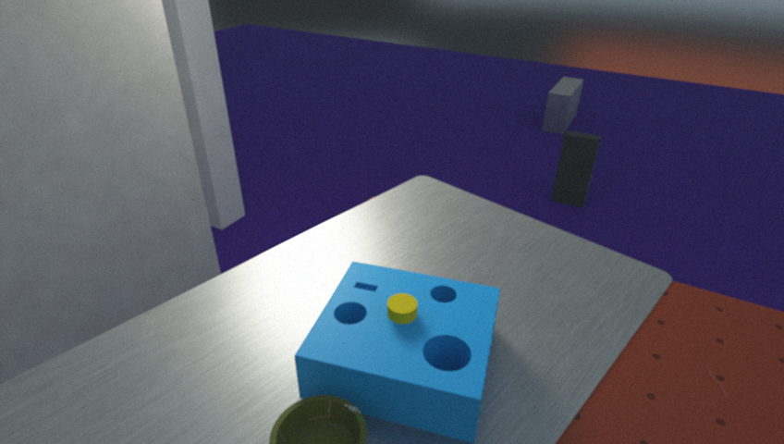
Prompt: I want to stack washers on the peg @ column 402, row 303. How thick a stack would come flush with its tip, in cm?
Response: ~1.1 cm

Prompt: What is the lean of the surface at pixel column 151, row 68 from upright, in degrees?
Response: ~0 deg

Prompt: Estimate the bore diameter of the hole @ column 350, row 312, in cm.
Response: ~2.6 cm

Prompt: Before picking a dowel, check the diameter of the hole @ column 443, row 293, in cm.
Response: ~2.2 cm

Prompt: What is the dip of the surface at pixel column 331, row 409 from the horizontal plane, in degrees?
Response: ~77 deg

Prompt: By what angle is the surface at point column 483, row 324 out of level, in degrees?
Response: ~0 deg

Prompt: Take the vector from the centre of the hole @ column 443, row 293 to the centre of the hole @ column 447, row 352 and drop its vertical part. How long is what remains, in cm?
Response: ~6.5 cm

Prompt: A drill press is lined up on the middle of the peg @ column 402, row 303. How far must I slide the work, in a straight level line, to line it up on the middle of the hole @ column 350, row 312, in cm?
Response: ~4.1 cm

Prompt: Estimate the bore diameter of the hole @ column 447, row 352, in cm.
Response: ~3.5 cm

